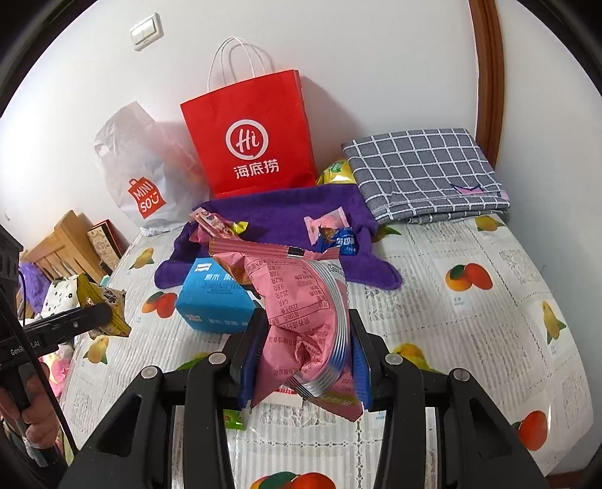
[request] What distance is there between point <447, 259> and the crumpled pink snack bag at <304, 312>?
[reply] Close to 30.6 centimetres.
[request] What's the distance from my viewpoint to point <243, 349>?
[reply] Roughly 7.7 centimetres.
[request] Along the viewing direction, how far away is point <274, 144>?
[reply] The depth is 40.0 centimetres.
[request] In the actual world, the blue tissue pack at <214, 301> is how far from point <461, 116>?
[reply] It comes to 66.8 centimetres.
[request] Estimate depth: the blue tissue pack at <214, 301>.
[reply] 25.0 centimetres.
